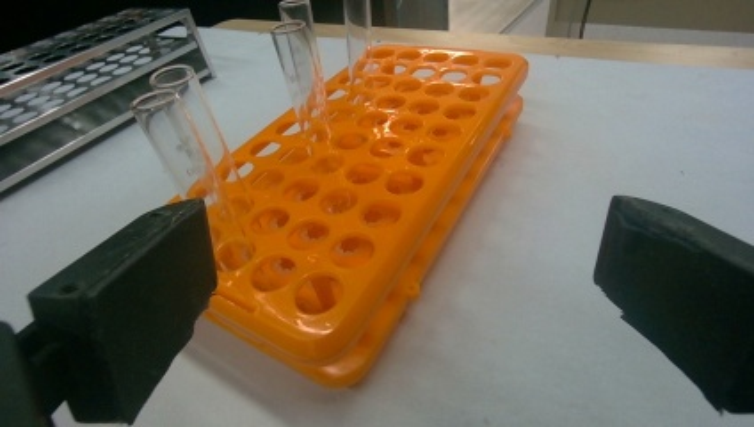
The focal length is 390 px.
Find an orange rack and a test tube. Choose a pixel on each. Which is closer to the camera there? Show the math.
Orange rack: at (360, 196), depth: about 17.7 cm
Test tube: at (159, 107), depth: about 12.6 cm
Compare the depths: 12.6 < 17.7
Closer to the camera: test tube
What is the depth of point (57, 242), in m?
0.26
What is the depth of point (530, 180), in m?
0.24
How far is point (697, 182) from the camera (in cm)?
21.7
